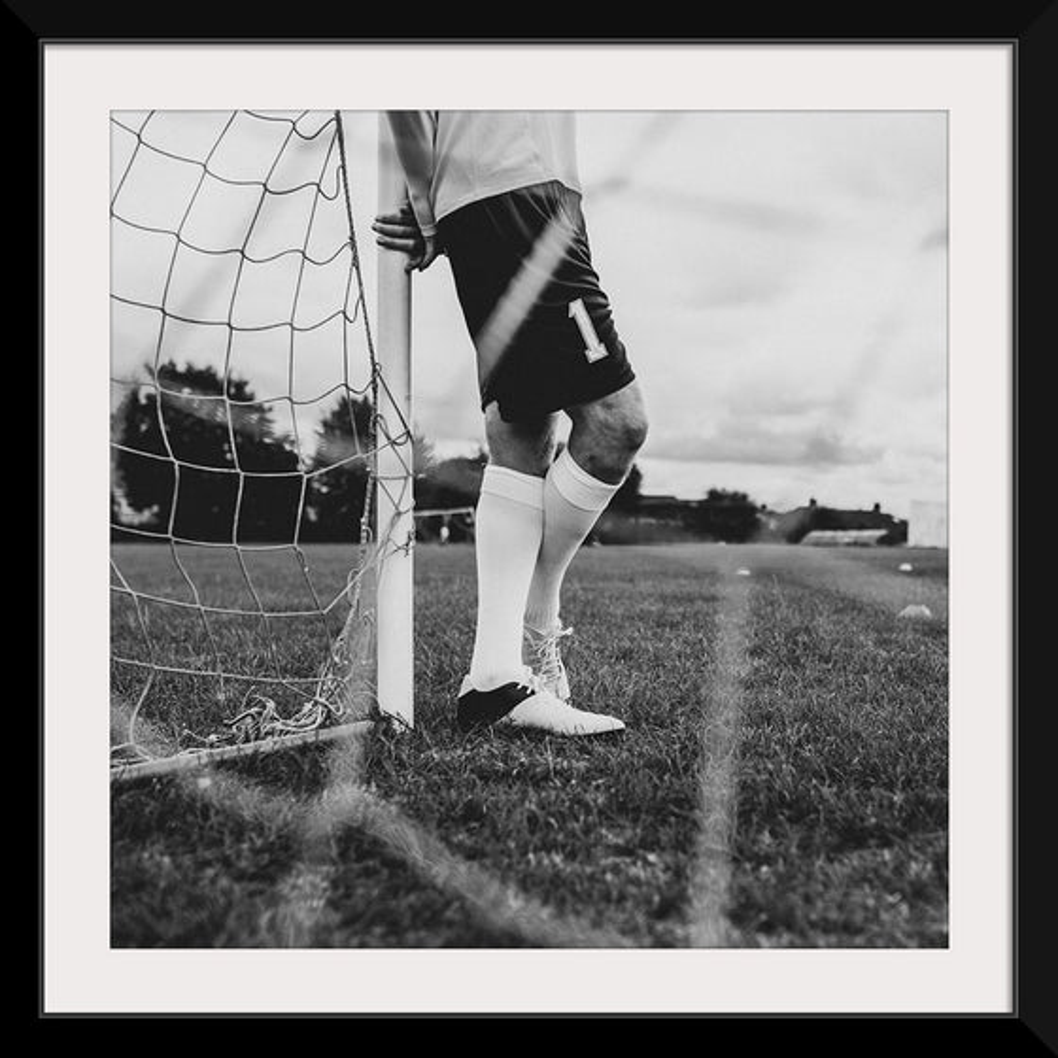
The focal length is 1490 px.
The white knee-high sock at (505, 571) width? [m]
0.09
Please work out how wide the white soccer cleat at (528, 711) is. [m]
0.10
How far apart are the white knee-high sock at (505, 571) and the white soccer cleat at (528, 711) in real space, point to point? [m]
0.25
